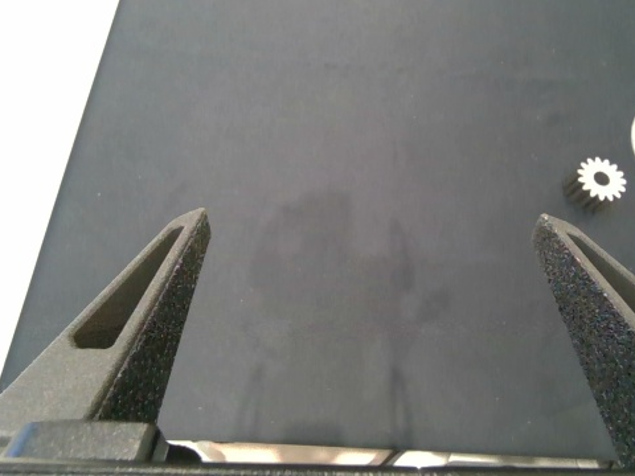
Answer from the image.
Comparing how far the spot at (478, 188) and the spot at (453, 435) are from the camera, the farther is the spot at (478, 188).
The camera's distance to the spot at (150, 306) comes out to 87mm.
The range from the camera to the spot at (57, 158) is 396mm.
